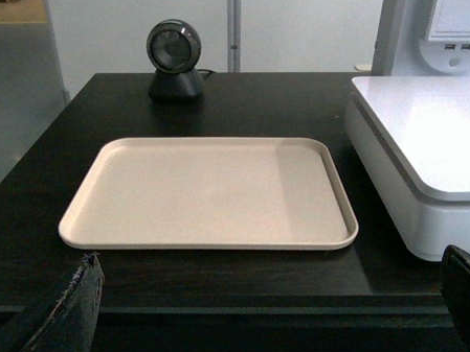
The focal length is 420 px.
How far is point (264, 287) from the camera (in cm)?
37.5
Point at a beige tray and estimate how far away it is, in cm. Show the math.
Position in the image: (153, 192)
Opposite edges: (76, 193), (344, 193)
Size in pixels = 344 - 76 = 268 px
Physical size: about 30.3 cm
Distance = focal length * physical size / size in pixels = 420 * 30.3 / 268 = 47.5 cm
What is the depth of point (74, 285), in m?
0.085
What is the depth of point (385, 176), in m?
0.435
